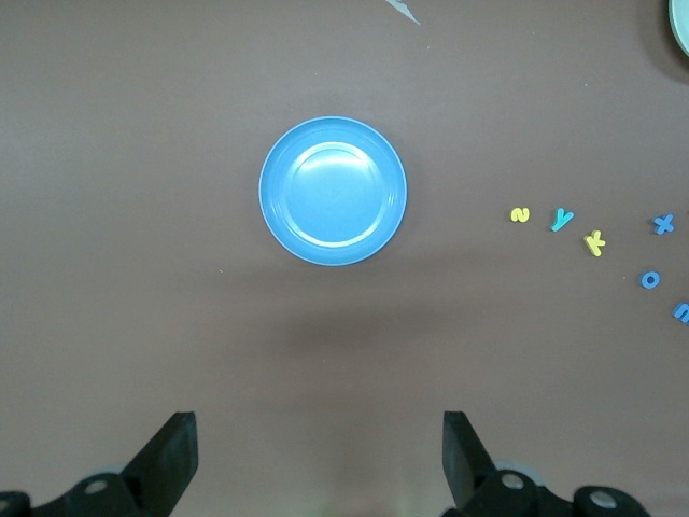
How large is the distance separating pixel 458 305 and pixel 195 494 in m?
0.527

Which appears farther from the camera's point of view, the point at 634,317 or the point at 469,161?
the point at 634,317

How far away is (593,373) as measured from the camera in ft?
2.067

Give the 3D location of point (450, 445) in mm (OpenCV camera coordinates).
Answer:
(36, 63, 144)

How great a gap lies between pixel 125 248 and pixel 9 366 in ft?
0.897

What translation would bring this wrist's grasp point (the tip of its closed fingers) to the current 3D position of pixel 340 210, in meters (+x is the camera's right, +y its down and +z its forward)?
(0.000, -0.135, 0.414)

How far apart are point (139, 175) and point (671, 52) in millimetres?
726

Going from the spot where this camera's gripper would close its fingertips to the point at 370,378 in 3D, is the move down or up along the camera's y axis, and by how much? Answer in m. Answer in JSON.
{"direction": "down", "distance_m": 0.113}

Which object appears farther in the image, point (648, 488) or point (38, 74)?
point (648, 488)

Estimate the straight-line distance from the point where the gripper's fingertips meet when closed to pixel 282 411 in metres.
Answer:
0.521

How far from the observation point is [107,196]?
0.584 metres

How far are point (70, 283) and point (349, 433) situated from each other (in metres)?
0.477

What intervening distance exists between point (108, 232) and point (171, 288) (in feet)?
0.389

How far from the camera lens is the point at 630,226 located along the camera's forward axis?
1.921 feet

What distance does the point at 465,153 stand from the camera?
1.862 feet

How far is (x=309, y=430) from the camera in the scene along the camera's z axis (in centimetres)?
65.4

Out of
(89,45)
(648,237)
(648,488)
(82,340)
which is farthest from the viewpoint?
(648,488)

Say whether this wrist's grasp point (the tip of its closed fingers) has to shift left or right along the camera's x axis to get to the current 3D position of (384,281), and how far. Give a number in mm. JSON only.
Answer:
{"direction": "right", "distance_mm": 64}

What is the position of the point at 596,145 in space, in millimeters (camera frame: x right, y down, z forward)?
(339, -160, 564)

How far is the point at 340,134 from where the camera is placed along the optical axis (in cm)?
55.5

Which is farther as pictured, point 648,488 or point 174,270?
point 648,488

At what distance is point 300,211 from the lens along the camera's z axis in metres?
0.579

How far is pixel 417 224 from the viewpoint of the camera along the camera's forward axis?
58.8cm

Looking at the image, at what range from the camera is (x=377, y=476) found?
67.0 cm

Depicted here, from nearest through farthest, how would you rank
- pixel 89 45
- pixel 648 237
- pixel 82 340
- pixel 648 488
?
1. pixel 89 45
2. pixel 648 237
3. pixel 82 340
4. pixel 648 488

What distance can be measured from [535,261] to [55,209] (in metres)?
0.689

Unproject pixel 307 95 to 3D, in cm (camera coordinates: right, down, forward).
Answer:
(-5.4, -22.4, 55.4)
